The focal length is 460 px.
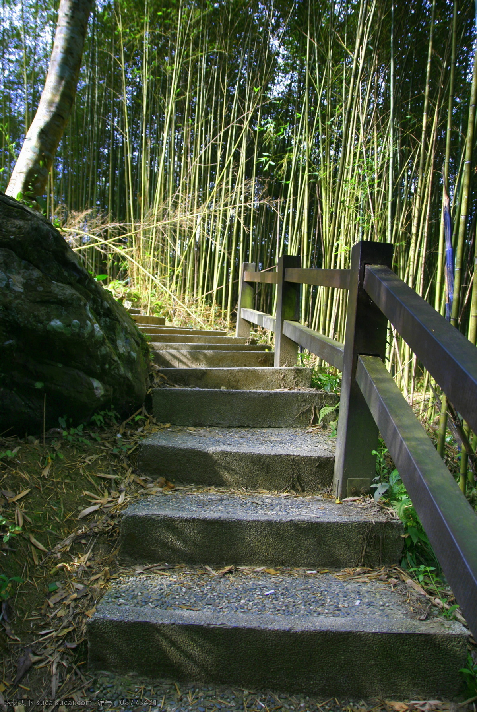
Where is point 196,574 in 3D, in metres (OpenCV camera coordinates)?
(-0.14, 0.72, 1.50)

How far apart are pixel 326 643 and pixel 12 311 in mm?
1478

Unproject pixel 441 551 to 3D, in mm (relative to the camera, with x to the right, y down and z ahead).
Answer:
(402, 388, 903)

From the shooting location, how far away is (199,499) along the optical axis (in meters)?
1.73

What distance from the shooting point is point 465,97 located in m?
3.64

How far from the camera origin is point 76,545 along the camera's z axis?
1.52 m

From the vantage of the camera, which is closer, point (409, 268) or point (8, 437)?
point (8, 437)

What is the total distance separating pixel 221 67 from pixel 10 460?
5.45m

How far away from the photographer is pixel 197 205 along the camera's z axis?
5.56m

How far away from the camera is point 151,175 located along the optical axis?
21.9 feet

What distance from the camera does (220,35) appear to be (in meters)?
5.27

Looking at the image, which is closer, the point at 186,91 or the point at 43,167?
the point at 43,167

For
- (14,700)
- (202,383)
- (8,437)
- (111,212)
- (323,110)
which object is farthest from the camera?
(111,212)

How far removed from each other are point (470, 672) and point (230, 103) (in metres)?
6.15

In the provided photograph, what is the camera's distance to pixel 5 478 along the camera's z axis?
1.57m

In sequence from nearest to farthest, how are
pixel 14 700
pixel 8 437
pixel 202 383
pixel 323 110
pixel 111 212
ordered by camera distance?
pixel 14 700
pixel 8 437
pixel 202 383
pixel 323 110
pixel 111 212

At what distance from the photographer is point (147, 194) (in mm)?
5586

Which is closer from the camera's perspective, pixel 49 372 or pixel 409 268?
pixel 49 372

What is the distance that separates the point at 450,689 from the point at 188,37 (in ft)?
20.7

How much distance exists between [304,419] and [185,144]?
4.43 meters

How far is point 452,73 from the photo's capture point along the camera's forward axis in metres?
2.25

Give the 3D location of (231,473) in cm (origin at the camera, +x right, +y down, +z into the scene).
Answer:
(-3, 49, 189)

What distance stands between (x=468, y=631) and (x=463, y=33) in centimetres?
366
